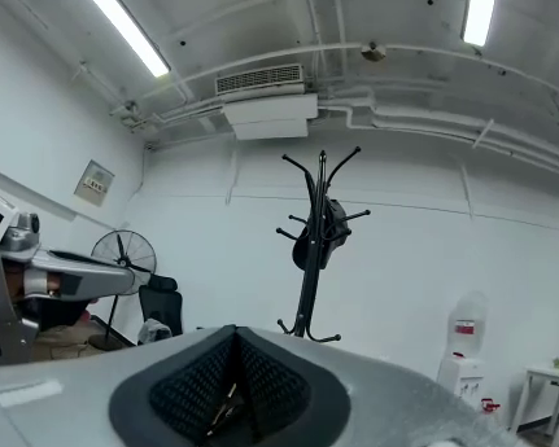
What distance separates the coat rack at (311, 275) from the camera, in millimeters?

614 millimeters

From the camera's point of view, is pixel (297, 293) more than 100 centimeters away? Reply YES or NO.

YES

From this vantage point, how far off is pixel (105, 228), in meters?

2.06 meters

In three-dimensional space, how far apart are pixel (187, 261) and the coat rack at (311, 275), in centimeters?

172 centimeters

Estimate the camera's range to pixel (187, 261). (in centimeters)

192 centimeters

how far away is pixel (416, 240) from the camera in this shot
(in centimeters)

162 centimeters

